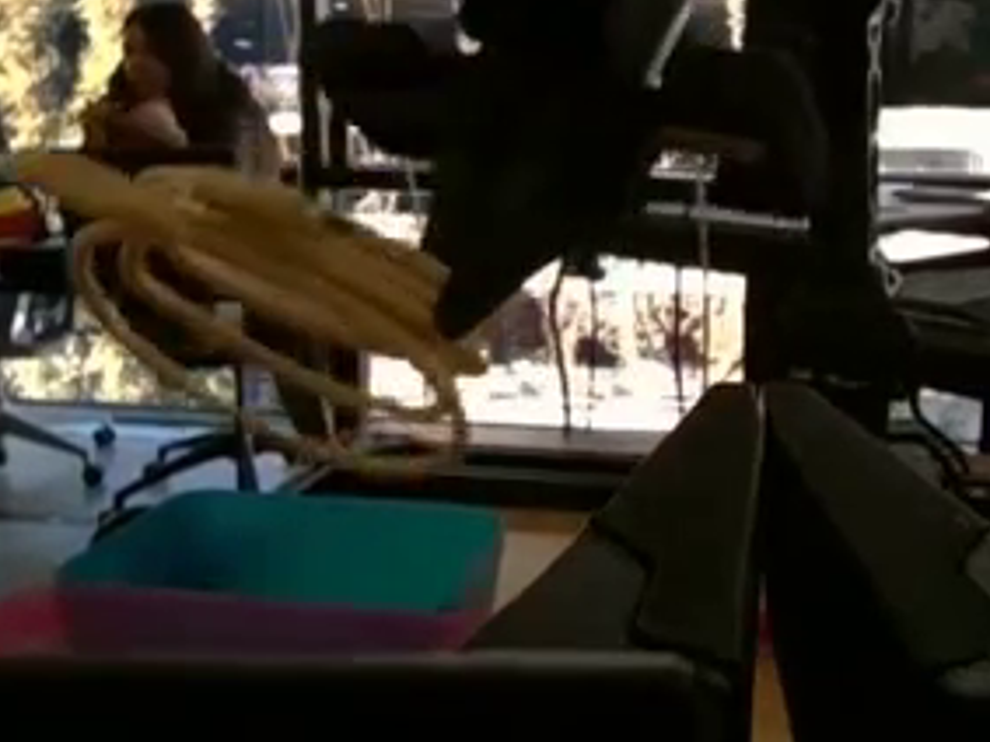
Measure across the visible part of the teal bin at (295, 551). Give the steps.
Real size ≈ 19.8 cm
Edges: (102, 535), (499, 564)
Size in pixels = sqrt((499 - 102)^2 + (564 - 535)^2) = 398 px
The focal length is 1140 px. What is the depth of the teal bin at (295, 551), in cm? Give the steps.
Distance = focal length * real size / size in pixels = 1140 * 19.8 / 398 = 56.7 cm
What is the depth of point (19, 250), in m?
2.219
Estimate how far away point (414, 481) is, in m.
0.808
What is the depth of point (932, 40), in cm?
144.3
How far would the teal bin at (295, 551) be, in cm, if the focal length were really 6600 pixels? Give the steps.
Distance = focal length * real size / size in pixels = 6600 * 19.8 / 398 = 328.3 cm
